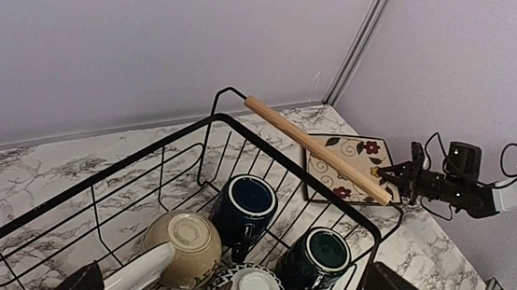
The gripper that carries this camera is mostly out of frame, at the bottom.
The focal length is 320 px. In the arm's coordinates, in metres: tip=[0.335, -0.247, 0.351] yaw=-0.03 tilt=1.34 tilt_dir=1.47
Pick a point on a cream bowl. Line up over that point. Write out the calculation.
Cream bowl: at (188, 242)
Going straight down, the gripper lands: below the picture
Gap right in the picture ≈ 0.021 m
Gap up in the picture ≈ 0.160 m
Picture right, in the arm's axes = (cos(yaw), sin(yaw)) = (cos(-0.03), sin(-0.03)) = (1.000, -0.030)
Picture up, in the arm's axes = (-sin(yaw), cos(yaw)) = (0.030, 1.000)
Move = gap right × picture right + gap up × picture up = 0.021 × (1.000, -0.030) + 0.160 × (0.030, 1.000) = (0.026, 0.159) m
Target = tip + move = (0.335, -0.247) + (0.026, 0.159) = (0.361, -0.088) m
Distance to move = √(0.026² + 0.159²) = 0.161 m
Lined up to begin with (within 0.02 m)? 0.161 ≥ 0.02, so no
